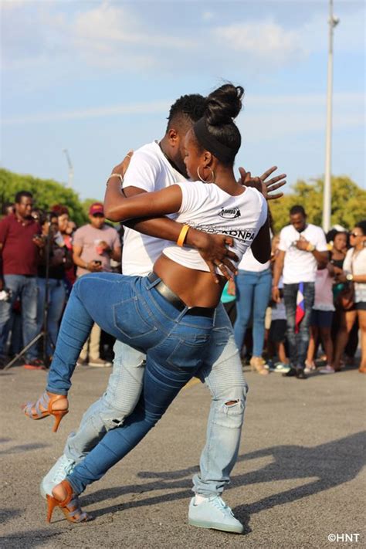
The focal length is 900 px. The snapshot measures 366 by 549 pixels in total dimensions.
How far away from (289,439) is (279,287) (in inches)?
263

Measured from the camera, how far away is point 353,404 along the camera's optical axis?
988 cm

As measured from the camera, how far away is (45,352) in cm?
1222

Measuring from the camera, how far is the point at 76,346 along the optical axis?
15.5 feet

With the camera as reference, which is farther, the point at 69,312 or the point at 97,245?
the point at 97,245

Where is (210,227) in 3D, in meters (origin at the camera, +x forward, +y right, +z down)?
(4.45, 0.13, -0.23)

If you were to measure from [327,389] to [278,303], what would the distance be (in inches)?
113

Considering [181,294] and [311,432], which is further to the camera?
[311,432]

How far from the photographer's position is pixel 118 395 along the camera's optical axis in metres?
4.74

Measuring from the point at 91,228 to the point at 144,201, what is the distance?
28.2ft

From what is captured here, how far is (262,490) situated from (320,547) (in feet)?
3.94

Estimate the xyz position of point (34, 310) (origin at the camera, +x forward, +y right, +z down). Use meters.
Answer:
(12.36, -2.03, 0.50)

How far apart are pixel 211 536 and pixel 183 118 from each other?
2.25m

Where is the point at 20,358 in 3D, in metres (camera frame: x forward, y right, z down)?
(12.98, -2.34, 1.21)

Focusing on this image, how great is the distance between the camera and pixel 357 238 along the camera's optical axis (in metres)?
13.2

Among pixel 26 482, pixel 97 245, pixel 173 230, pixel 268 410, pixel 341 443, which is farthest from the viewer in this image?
pixel 97 245

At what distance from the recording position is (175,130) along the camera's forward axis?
498cm

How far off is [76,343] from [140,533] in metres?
1.04

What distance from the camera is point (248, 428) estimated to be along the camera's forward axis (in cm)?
804

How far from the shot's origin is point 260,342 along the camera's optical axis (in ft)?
41.0

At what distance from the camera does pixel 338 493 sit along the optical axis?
5695 mm

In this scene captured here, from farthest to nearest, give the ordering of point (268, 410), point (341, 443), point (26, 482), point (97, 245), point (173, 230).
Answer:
point (97, 245) → point (268, 410) → point (341, 443) → point (26, 482) → point (173, 230)

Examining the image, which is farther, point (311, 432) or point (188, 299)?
point (311, 432)
